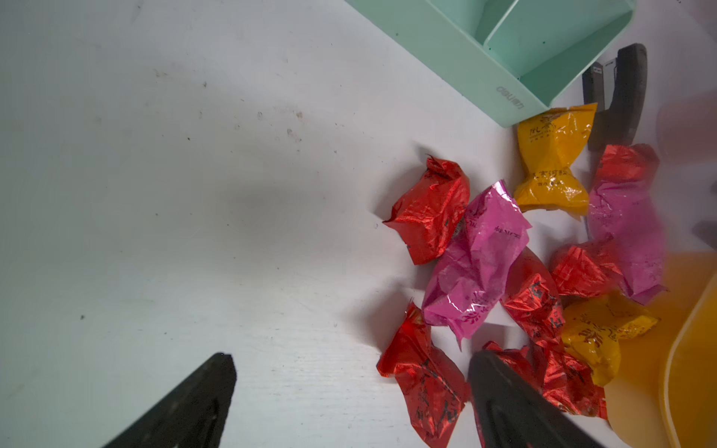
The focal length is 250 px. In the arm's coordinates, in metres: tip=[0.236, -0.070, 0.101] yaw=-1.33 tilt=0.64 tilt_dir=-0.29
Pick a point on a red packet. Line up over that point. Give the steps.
Red packet: at (431, 381)
Where the gripper would land: (311, 305)
Gap right in the picture ~ 0.076 m
Gap up in the picture ~ -0.047 m
Picture right, in the arm's axes = (cos(yaw), sin(yaw)) = (cos(-1.33), sin(-1.33)) = (0.238, -0.971)
Picture up, in the arm's axes = (-sin(yaw), cos(yaw)) = (0.971, 0.238)
Move = gap right * picture right + gap up * picture up = 0.076 * (0.238, -0.971) + (-0.047) * (0.971, 0.238) = (-0.028, -0.085) m
Target = tip + move = (0.236, -0.070) + (-0.028, -0.085) = (0.208, -0.155) m
Length of the move = sqrt((-0.028)**2 + (-0.085)**2) = 0.089 m
Lined up to begin with (within 0.02 m)? 0.089 >= 0.02, so no
